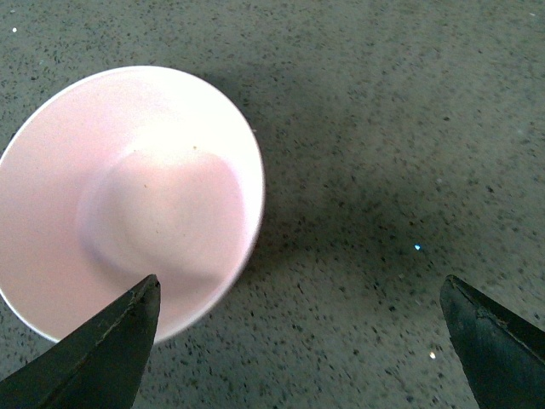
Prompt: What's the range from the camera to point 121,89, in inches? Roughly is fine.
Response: 6 inches

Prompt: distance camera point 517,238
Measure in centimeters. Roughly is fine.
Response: 16 centimeters

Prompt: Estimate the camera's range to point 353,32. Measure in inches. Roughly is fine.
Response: 8 inches

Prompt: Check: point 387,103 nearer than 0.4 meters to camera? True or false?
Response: True

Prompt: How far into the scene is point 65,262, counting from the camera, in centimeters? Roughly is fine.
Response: 16 centimeters

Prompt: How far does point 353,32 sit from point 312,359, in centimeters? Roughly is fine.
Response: 18 centimeters

